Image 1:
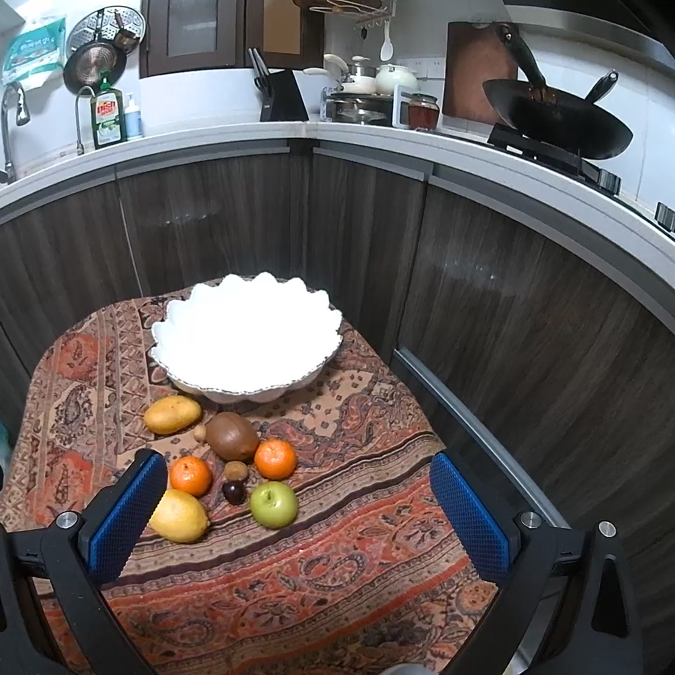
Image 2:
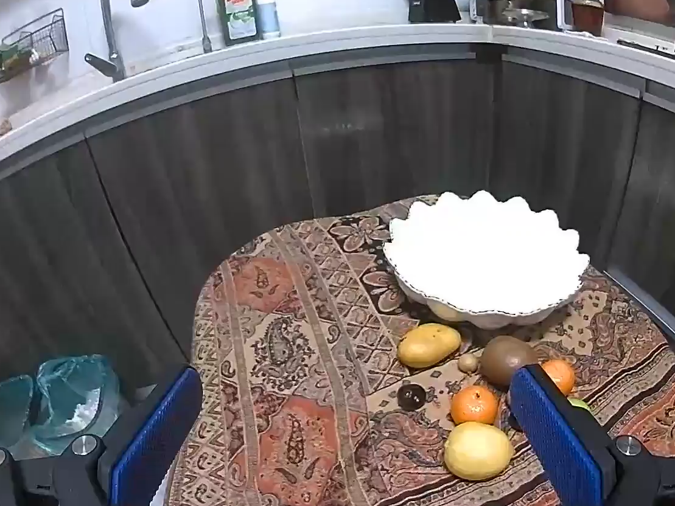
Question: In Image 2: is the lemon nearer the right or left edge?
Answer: right

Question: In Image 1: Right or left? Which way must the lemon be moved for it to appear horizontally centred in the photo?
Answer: right

